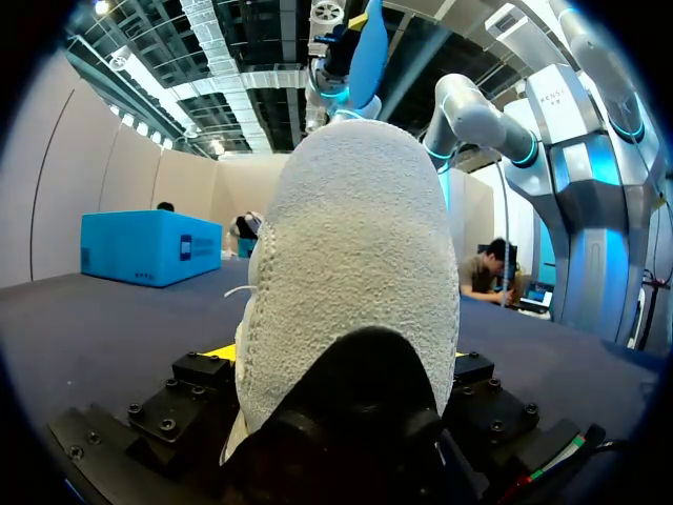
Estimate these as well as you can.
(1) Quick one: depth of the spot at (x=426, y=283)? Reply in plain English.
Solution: The spot at (x=426, y=283) sits about 2.2 inches away.
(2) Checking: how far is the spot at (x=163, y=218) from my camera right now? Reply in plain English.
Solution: It's about 12.0 inches away.
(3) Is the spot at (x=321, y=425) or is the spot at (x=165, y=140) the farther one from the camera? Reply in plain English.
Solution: Looks like the spot at (x=165, y=140).
